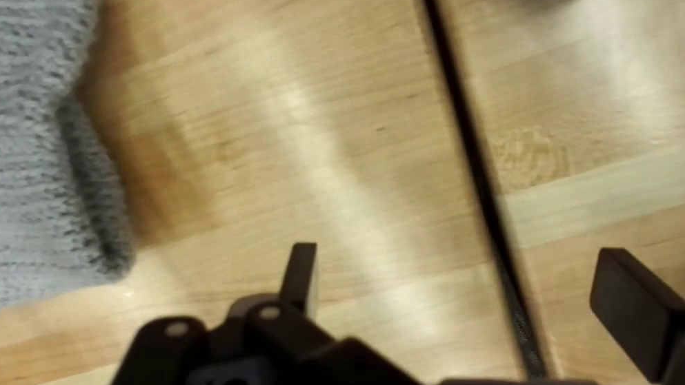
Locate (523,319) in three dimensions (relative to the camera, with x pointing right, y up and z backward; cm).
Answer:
(8.6, -6.1, -23.4)

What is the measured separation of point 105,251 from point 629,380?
24.4 cm

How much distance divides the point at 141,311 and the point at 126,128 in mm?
93

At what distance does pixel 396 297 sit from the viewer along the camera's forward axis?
236 millimetres

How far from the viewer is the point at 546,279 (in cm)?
22.4

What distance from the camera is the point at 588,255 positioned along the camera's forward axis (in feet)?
0.715

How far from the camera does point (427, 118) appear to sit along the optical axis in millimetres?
215

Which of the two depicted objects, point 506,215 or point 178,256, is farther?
point 178,256

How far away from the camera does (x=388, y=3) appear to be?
0.206 m

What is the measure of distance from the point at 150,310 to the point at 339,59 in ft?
0.516

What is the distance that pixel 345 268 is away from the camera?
237 millimetres

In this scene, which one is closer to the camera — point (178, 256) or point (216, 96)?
point (216, 96)

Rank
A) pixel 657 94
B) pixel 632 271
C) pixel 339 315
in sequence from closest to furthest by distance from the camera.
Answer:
pixel 632 271 → pixel 657 94 → pixel 339 315

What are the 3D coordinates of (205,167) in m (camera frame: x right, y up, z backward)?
(-0.063, 0.011, -0.236)

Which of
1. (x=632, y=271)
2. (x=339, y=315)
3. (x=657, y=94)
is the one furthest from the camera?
(x=339, y=315)

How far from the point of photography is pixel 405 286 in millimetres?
234

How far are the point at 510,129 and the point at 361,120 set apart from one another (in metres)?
0.063

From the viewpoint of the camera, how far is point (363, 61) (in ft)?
0.700

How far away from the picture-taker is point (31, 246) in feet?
0.726

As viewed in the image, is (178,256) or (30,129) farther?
(178,256)

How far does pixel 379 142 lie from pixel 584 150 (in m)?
0.086

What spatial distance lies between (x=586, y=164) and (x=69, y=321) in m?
0.265

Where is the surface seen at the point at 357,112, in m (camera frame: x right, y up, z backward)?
(0.007, 0.034, -0.219)
